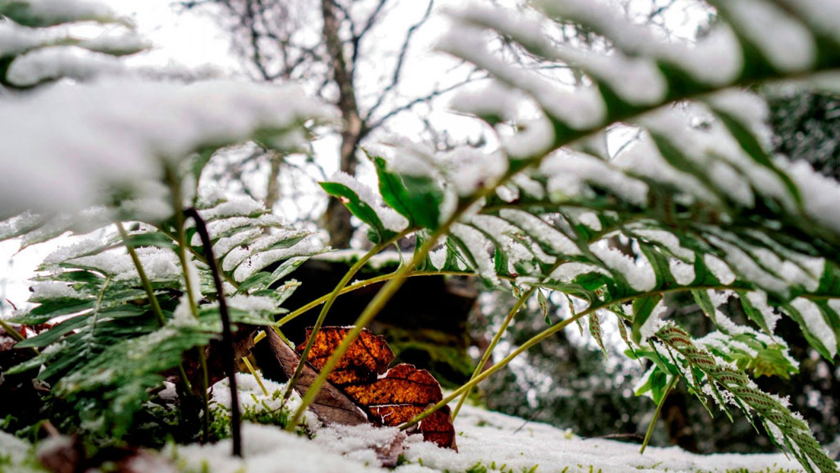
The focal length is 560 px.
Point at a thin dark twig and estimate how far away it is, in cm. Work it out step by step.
Pixel: (224, 327)
Endpoints: (197, 211), (241, 455)
Apparent span = √((241 − 197)² + (455 − 211)²) = 248 px
Physical span ≈ 8.4 cm
Distance = focal length × physical span ÷ apparent span = 560 × 8.4 ÷ 248 = 19.0 cm
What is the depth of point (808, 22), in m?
0.127
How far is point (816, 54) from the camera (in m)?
0.130
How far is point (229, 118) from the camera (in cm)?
15.6
